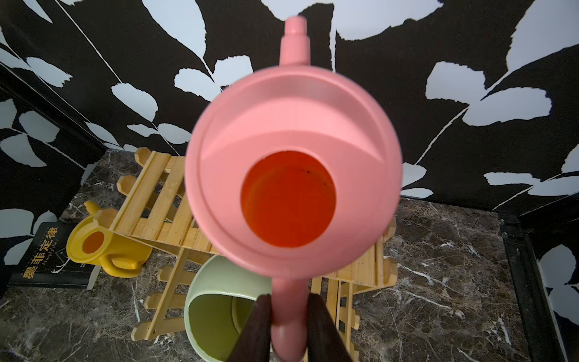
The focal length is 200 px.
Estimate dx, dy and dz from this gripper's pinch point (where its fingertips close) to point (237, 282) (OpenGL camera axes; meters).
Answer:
(-0.055, -0.048, -0.127)

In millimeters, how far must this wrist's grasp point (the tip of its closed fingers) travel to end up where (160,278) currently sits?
296

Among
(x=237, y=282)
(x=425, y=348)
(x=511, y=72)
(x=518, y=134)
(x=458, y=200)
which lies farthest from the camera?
(x=458, y=200)

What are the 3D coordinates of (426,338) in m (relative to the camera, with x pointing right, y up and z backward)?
(0.049, -0.050, -0.071)

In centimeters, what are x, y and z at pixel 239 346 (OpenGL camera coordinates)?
(-1.4, -4.4, -6.0)

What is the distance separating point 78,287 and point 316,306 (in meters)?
0.648

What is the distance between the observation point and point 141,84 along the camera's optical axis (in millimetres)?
401

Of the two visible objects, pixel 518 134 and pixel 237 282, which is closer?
pixel 237 282

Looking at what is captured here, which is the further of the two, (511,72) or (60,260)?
(60,260)

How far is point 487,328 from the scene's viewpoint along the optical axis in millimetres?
373

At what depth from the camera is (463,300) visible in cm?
39.6

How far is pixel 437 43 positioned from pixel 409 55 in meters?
0.029

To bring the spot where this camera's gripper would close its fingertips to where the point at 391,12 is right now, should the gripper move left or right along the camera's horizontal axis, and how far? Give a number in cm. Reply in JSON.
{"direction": "right", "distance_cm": 11.5}

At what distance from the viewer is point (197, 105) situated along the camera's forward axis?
0.416m

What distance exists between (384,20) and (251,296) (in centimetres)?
32.2

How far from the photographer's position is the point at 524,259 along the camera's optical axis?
0.436 m

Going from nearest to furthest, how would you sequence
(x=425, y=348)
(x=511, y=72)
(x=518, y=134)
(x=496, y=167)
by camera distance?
(x=425, y=348)
(x=511, y=72)
(x=518, y=134)
(x=496, y=167)

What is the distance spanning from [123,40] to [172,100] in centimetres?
11.0

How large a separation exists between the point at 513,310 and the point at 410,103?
42.0 centimetres

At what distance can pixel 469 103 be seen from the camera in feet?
0.939

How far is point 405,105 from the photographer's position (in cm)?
31.0

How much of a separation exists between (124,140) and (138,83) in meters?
0.287

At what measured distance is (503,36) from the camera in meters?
0.218

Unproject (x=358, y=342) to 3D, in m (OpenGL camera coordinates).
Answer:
(0.135, -0.276, -0.382)

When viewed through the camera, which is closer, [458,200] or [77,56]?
[77,56]

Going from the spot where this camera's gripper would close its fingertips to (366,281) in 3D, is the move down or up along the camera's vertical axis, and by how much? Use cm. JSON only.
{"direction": "down", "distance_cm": 2.7}

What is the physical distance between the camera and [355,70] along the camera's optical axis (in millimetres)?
285
